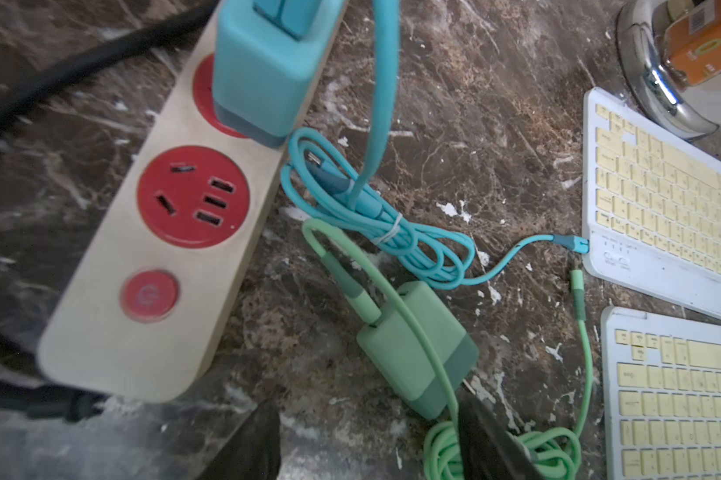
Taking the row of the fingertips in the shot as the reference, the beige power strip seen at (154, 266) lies above it.
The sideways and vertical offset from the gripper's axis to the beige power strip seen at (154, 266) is 0.08 m to the left and 0.04 m up.
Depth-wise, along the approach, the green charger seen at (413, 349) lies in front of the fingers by 0.03 m.
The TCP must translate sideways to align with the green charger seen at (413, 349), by 0.02 m to the right.
